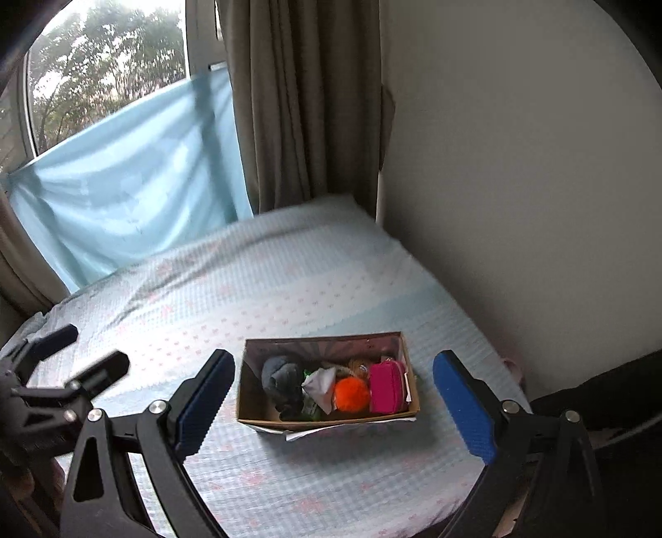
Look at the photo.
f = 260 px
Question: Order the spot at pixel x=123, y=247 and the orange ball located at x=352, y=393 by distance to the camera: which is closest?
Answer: the orange ball located at x=352, y=393

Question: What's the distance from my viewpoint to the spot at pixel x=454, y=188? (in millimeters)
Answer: 648 mm

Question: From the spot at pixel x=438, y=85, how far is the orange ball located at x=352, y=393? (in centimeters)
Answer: 81.8 cm

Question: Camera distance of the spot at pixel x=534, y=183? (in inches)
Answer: 15.7 in

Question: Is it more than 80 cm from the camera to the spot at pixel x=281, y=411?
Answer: no

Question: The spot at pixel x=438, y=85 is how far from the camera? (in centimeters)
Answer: 52.0 cm

